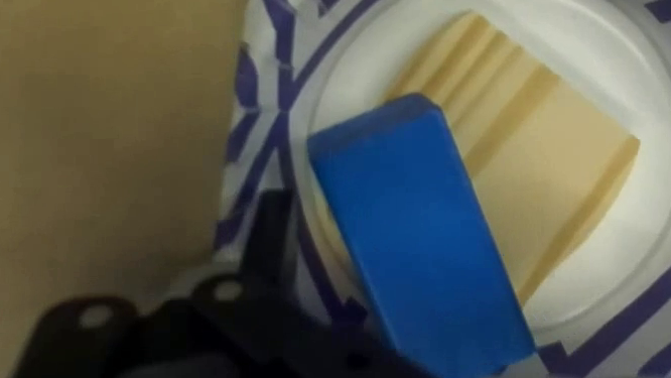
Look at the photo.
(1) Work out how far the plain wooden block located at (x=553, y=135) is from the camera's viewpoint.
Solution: Depth: 7.5 in.
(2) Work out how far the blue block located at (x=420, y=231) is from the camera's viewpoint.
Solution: Depth: 6.5 in.
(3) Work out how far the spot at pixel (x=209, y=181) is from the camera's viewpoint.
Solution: Depth: 5.4 in.
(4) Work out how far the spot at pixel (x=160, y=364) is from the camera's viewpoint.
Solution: Depth: 4.5 in.
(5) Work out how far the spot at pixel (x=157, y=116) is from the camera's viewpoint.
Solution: Depth: 5.1 in.
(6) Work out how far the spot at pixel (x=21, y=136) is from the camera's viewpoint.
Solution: Depth: 4.9 in.
